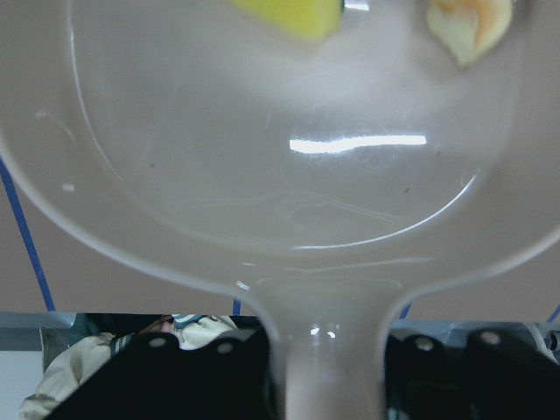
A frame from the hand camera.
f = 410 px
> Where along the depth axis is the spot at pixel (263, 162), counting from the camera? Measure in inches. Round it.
8 inches.
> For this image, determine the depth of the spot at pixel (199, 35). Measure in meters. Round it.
0.20 meters.
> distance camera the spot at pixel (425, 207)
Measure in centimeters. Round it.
21 centimeters.
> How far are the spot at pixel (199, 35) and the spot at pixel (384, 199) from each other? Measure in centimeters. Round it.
12 centimeters.
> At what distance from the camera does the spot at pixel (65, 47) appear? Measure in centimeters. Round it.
19 centimeters.
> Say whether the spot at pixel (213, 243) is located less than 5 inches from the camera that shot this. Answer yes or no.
No.
